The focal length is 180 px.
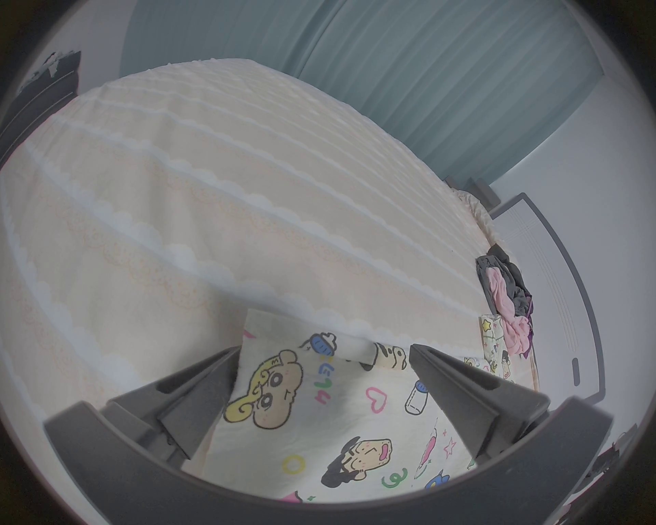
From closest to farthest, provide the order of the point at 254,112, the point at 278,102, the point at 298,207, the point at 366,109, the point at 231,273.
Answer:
the point at 231,273, the point at 298,207, the point at 254,112, the point at 278,102, the point at 366,109

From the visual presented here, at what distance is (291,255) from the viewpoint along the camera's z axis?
13.7 cm

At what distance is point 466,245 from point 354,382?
0.561 meters

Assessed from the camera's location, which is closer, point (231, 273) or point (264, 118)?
point (231, 273)

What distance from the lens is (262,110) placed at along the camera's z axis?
0.245 m

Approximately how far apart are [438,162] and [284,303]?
59.99 inches

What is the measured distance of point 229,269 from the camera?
4.22 inches

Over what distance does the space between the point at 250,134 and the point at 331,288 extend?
22.2cm

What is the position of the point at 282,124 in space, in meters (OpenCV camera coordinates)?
(-0.075, -0.232, 0.248)

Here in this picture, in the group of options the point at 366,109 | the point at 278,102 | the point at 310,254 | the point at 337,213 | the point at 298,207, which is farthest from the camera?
the point at 366,109

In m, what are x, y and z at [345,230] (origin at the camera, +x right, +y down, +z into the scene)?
(0.020, -0.033, 0.186)

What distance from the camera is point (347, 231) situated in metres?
0.186

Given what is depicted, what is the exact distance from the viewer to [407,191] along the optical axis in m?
0.378

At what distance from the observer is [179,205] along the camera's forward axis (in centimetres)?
10.6

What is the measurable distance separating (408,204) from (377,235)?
18.4 centimetres

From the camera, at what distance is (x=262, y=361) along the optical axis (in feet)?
0.285

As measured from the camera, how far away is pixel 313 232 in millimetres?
161

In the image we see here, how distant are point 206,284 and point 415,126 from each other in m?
1.372

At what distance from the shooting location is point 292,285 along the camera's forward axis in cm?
12.5

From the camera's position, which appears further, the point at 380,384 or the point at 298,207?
the point at 298,207

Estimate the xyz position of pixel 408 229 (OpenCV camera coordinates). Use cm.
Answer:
(13.4, -5.4, 27.3)

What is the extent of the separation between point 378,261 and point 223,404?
0.177 meters

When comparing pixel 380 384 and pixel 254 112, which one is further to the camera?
pixel 254 112
